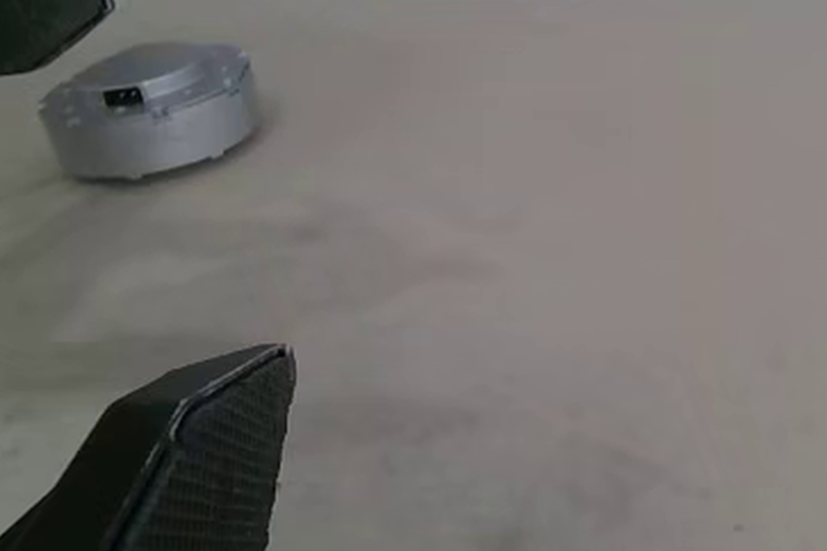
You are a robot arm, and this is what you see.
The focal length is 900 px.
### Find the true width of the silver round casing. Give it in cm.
about 9.0 cm

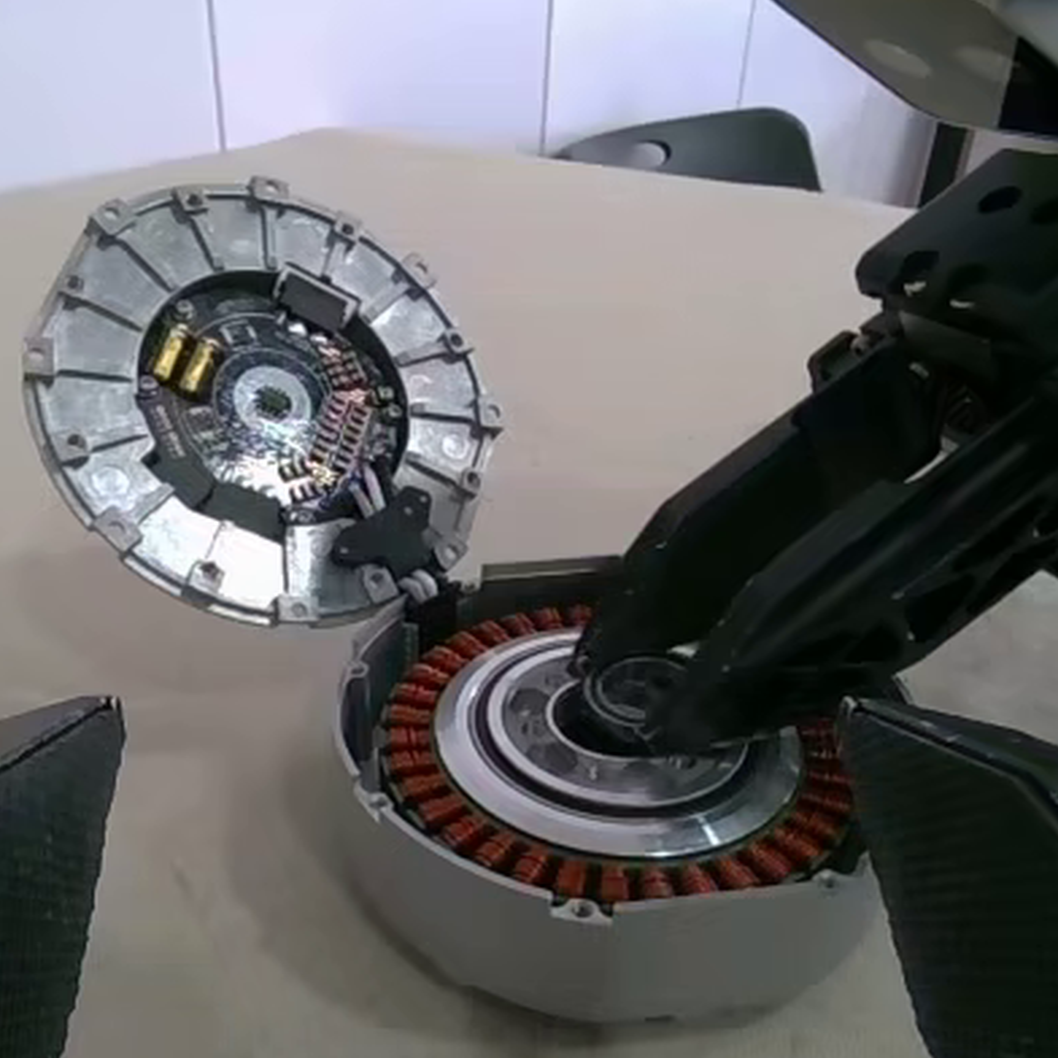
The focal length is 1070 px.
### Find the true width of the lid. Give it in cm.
about 8.8 cm

